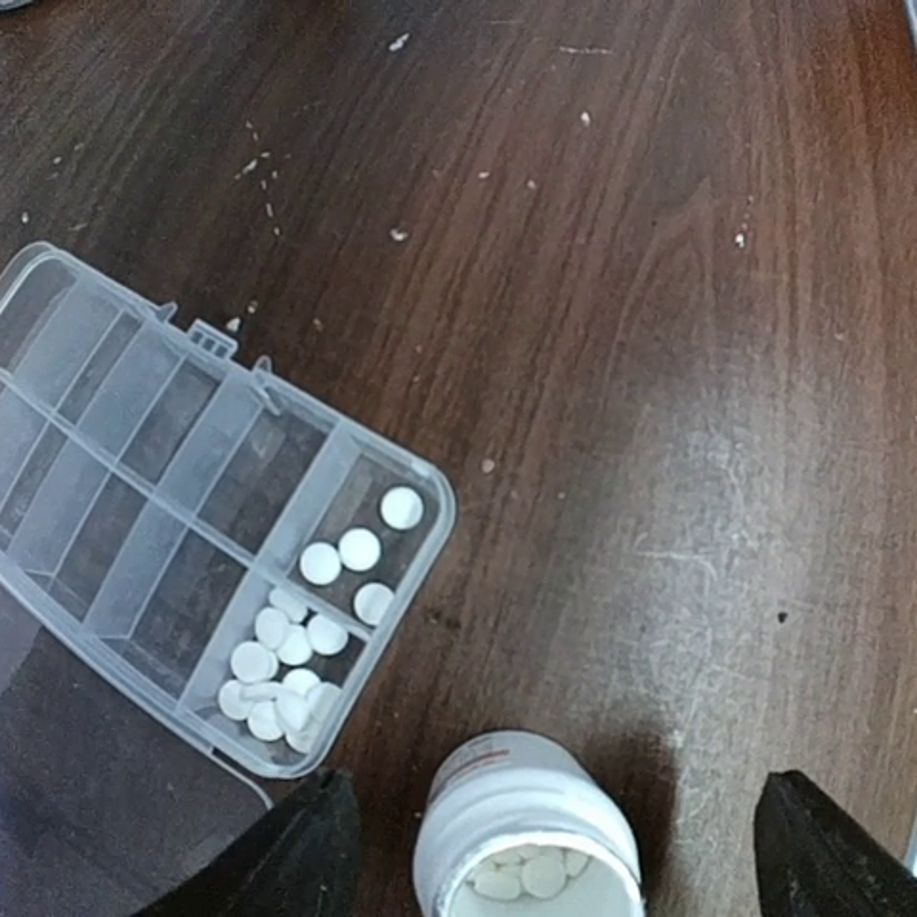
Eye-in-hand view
For alignment with the pill organizer at <142, 482>, is a rightward move of the end effector required?
A. No
B. Yes
Answer: A.
Along the gripper's forward direction, how far do the fingertips have left to the pill organizer at <142, 482>?
A. 11 millimetres
B. 21 millimetres
C. 39 millimetres
Answer: C.
In the wrist cam view, is the pill organizer at <142, 482> up or down from where the gripper points, and by how much?
A. up by 39 millimetres
B. down by 39 millimetres
Answer: A.
